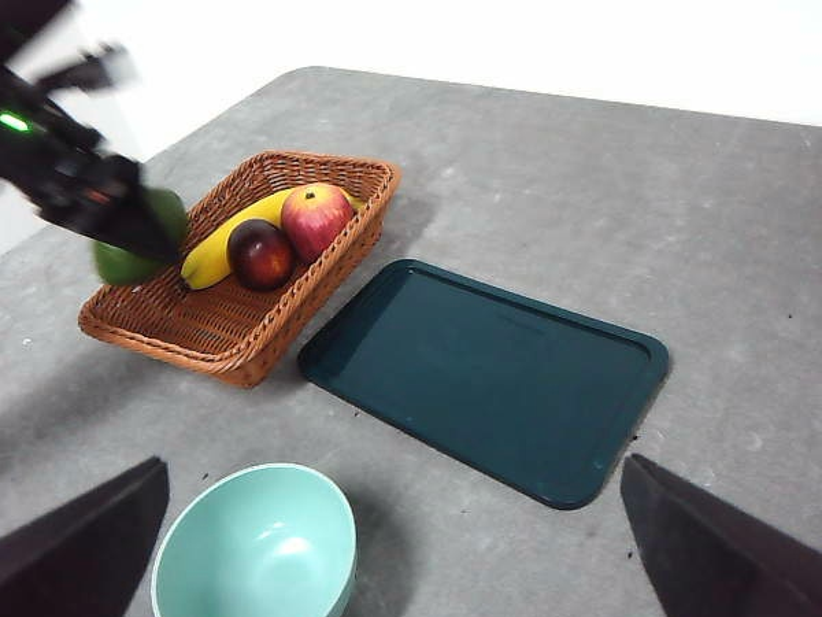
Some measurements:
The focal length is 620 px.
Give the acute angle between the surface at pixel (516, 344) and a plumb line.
about 90°

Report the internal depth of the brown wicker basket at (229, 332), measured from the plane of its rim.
about 2.2 inches

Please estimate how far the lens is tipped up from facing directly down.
about 47°

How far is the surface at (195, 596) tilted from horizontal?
about 61°

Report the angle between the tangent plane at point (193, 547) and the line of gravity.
about 22°

